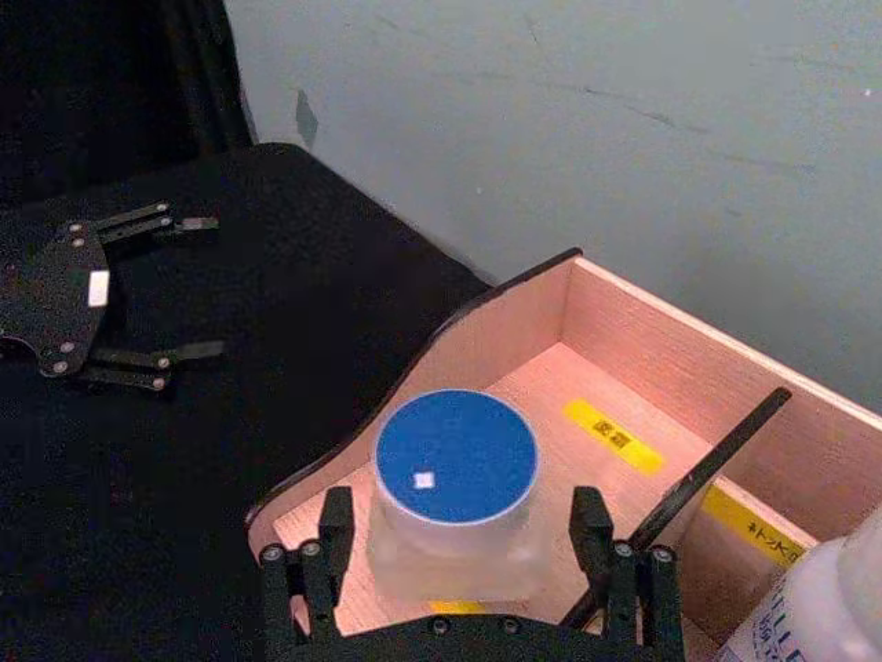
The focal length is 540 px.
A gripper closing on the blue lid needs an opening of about 4.9 cm.
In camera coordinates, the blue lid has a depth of 16.3 cm.
